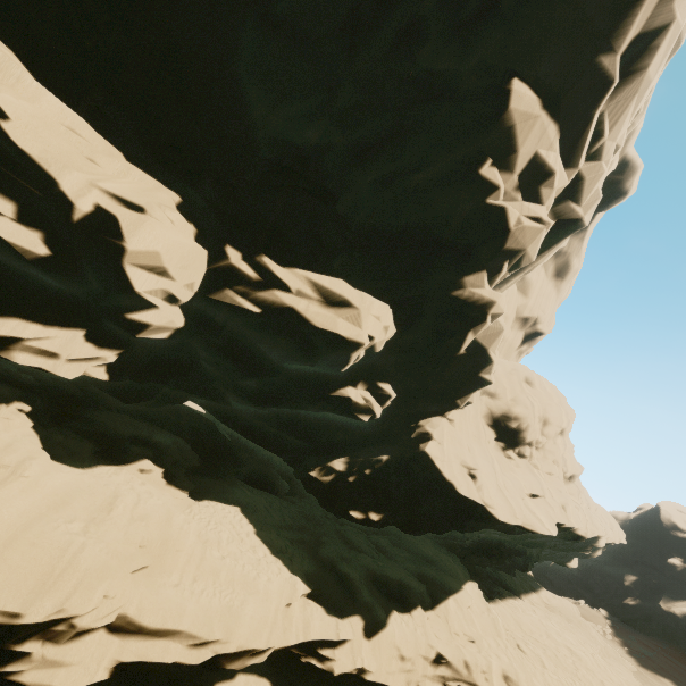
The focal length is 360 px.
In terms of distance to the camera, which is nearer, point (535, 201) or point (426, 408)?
point (535, 201)

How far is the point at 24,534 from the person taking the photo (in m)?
8.55

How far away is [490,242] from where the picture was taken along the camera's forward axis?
15855 millimetres

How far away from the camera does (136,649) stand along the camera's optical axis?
950 cm

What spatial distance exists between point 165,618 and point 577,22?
2426 cm

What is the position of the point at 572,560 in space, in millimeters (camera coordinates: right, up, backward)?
(23328, -22083, -37158)

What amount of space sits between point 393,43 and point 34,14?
34.8ft

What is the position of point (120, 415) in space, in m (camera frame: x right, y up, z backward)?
(-9.66, -3.14, -15.72)

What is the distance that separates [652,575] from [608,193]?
60.9m

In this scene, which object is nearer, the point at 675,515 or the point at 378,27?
the point at 378,27

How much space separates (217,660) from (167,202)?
1368 centimetres

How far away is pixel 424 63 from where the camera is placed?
44.4 feet

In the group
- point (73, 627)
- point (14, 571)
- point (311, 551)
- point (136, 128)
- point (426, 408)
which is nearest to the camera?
point (14, 571)

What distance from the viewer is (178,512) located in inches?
502

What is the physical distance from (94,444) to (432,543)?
20.4 meters

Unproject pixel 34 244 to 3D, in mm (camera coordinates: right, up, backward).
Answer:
(-7292, 2319, -8519)

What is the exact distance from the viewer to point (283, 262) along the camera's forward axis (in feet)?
45.2

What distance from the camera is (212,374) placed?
16.9m

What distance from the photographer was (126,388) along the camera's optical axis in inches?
551

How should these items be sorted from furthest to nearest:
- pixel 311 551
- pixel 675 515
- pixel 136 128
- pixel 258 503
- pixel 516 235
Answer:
1. pixel 675 515
2. pixel 258 503
3. pixel 311 551
4. pixel 516 235
5. pixel 136 128

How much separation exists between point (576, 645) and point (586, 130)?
27097 millimetres

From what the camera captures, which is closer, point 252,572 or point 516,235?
point 252,572

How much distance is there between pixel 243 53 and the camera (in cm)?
1326
